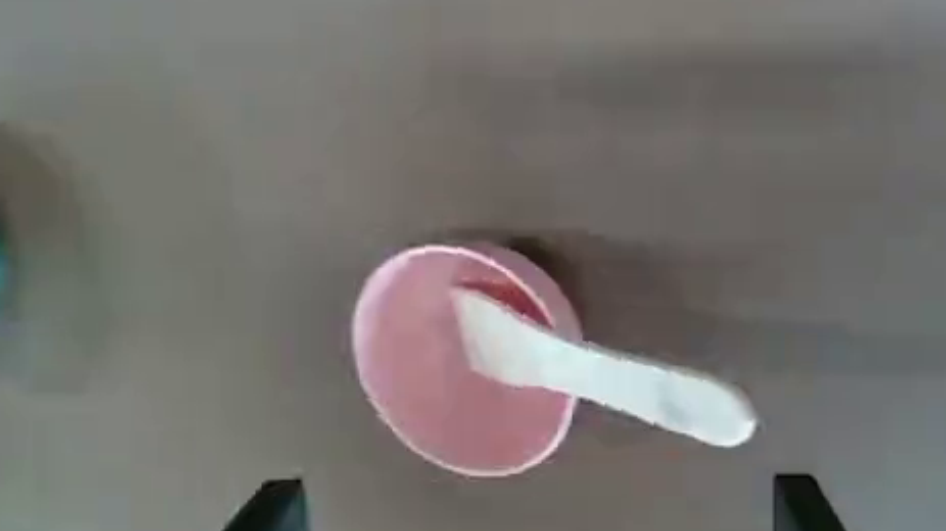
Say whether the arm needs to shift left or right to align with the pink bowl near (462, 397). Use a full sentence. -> Relative to the end effector, the pink bowl near (462, 397) falls on the left.
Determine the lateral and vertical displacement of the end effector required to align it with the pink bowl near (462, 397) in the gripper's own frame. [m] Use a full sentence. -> The gripper should go 0.061 m to the left and 0.078 m down.
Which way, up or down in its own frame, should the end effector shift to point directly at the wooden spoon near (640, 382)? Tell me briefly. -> The gripper should go down.
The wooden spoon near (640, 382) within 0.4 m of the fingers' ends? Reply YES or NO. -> YES.
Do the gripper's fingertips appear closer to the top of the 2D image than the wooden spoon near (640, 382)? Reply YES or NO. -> NO.
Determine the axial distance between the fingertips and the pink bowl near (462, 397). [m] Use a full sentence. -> The along-axis distance from the fingertips to the pink bowl near (462, 397) works out to 0.258 m.
